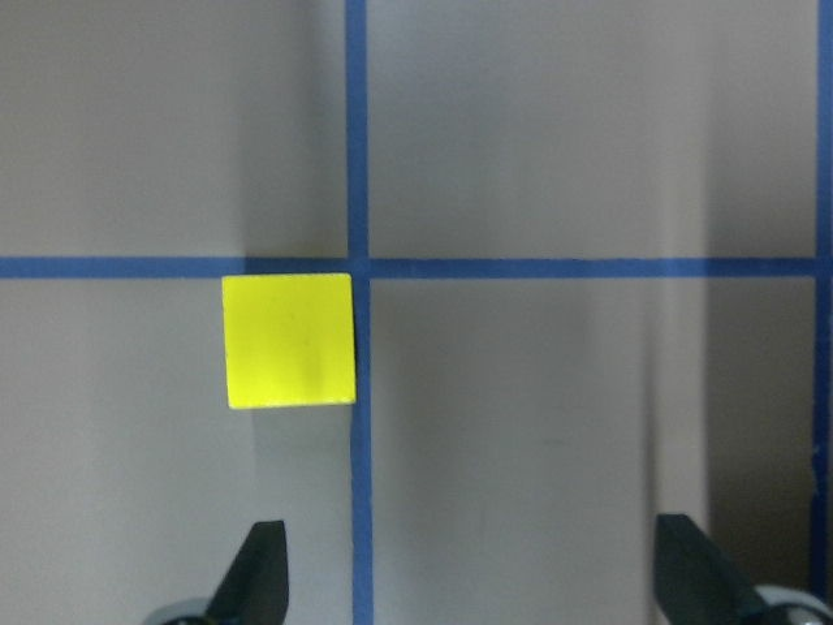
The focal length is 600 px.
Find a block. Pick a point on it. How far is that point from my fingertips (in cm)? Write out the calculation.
Where the fingertips would meet: at (466, 531), depth ≈ 16.0 cm
Block: at (288, 324), depth ≈ 23.5 cm
Forward = object depth - fingertip depth = 23.5 - 16.0 = 7.5 cm
Right of the fingertips ≈ -6.4 cm
Down from the fingertips ≈ -5.4 cm
Total distance = sqrt(forward^2 + right^2 + down^2) = sqrt(7.5^2 + (-6.4)^2 + (-5.4)^2) = 11.2 cm
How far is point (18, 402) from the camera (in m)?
0.273
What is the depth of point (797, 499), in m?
0.316
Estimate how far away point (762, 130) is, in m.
0.304
